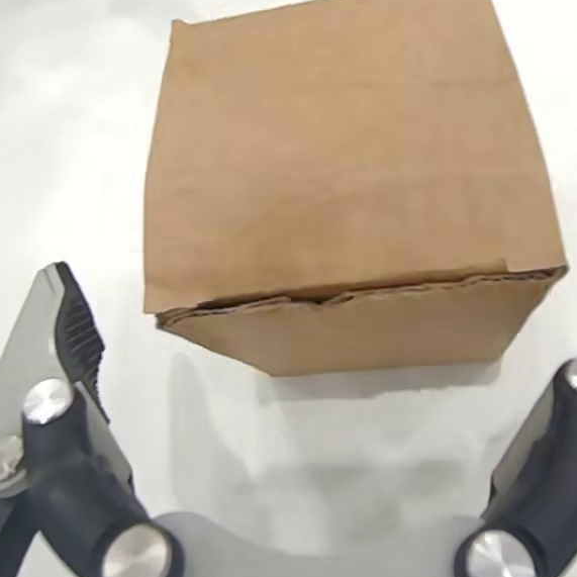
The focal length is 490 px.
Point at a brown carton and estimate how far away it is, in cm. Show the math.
Location: (349, 202)
Endpoints: (145, 225), (541, 154)
Span in the image = √((541 − 145)² + (225 − 154)²) = 402 px
Actual span ≈ 7.9 cm
Depth = focal length × actual span / span in the image = 490 × 7.9 / 402 = 9.6 cm
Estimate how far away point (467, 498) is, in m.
0.152
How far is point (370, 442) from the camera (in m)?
0.164
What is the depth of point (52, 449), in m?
0.077
